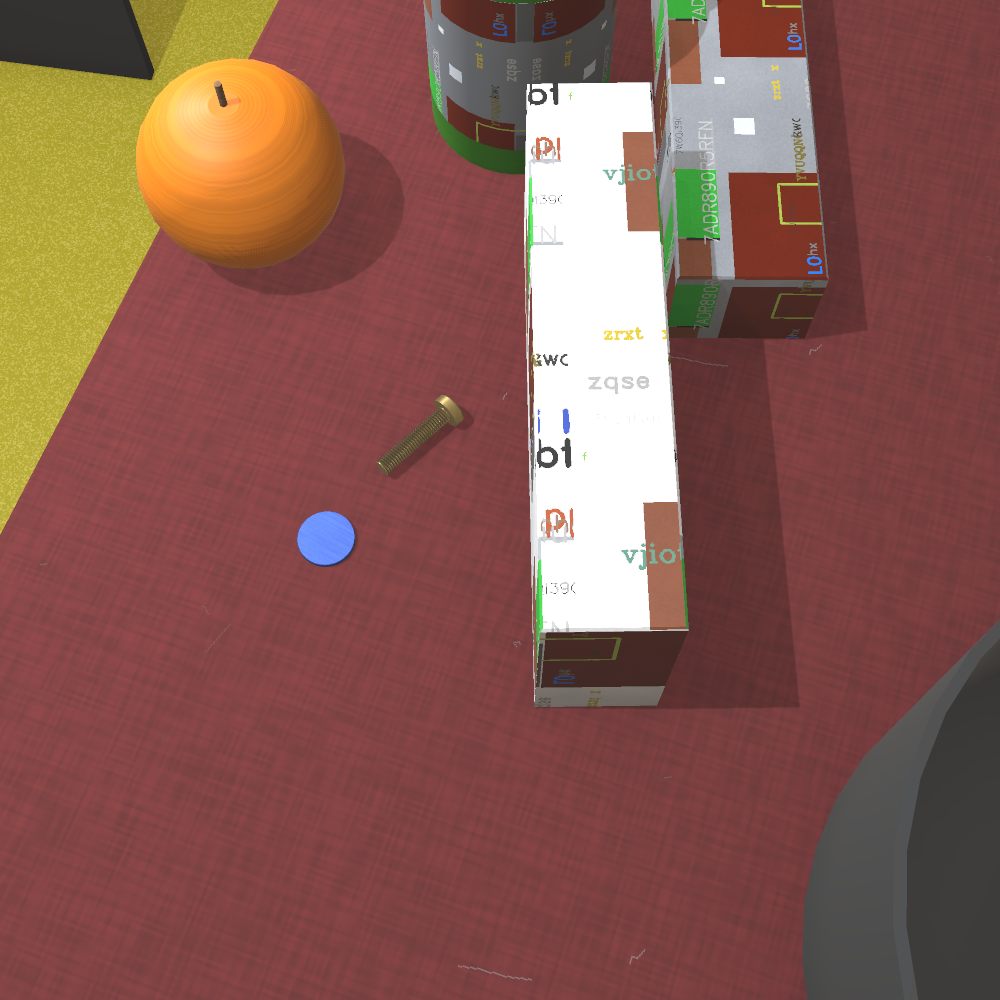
Q1. Is the spot at x=181, y=560 more in the foreground than the spot at x=634, y=448? True or false?
A1. False

Q2. Is the bolt at x=422, y=433 more in the foreground than the box at x=599, y=401? True or false?
A2. False

Q3. Is the coin at x=326, y=539 more in the foreground than the spot at x=212, y=53? True or false?
A3. True

Q4. Is the spot at x=985, y=912 more in the foreground than the spot at x=368, y=274? True or false?
A4. True

Q5. Tell me the distance between the camera and the spot at x=981, y=678. In inches, please. Digits only.
A5. 16.7

Q6. From the camera, how far is the spot at x=806, y=293, in inches? Digits only.
A6. 18.0

